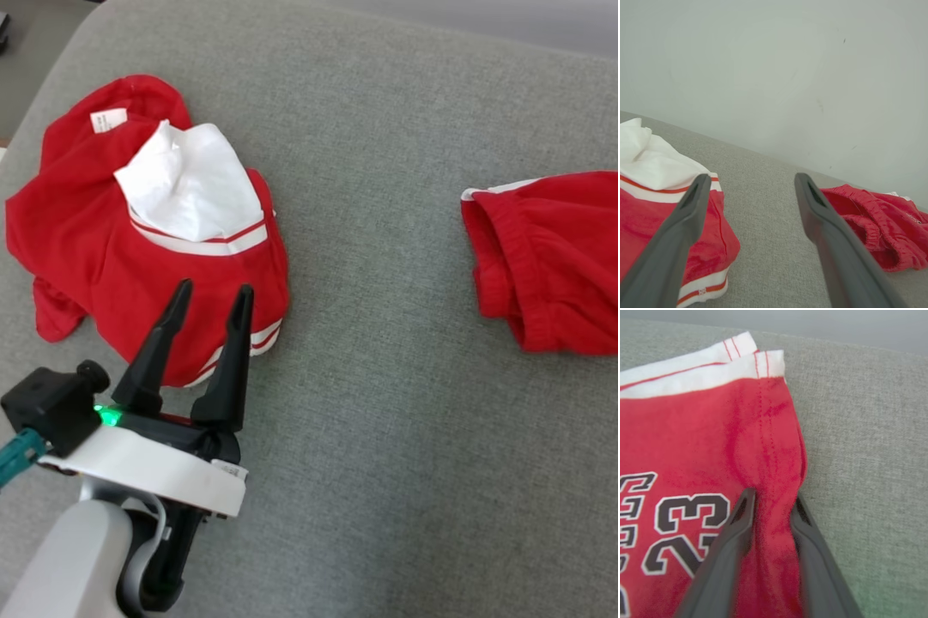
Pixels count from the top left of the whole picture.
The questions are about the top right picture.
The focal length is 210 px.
**How far back from the lens is the surface at x=795, y=151, in inches?**
26.9 in

**The shorts at x=879, y=222 closer than 20 in to the lens? Return a boolean.**
true

**How far is the surface at x=684, y=64 from where the picture was taken, in inches?**
21.6 in

**The surface at x=663, y=214 is how far from the shorts at x=879, y=222, in inches?**
8.5 in

**Which is more close to camera, the surface at x=626, y=61 or the surface at x=649, y=217?**
the surface at x=649, y=217

